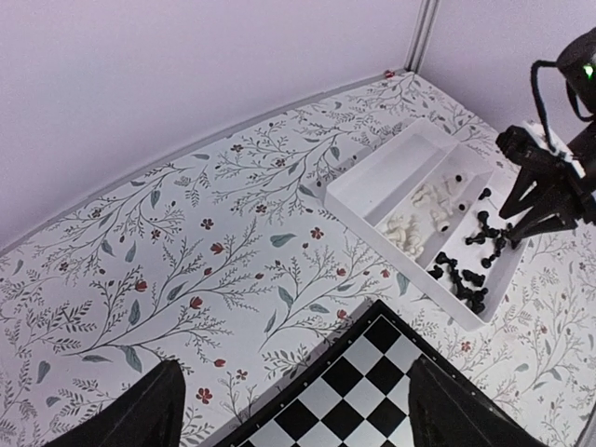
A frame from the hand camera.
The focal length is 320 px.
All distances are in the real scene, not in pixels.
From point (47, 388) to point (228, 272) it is 27 cm.
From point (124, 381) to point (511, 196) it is 47 cm.
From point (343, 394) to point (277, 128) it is 41 cm.
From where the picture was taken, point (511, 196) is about 29 cm away.
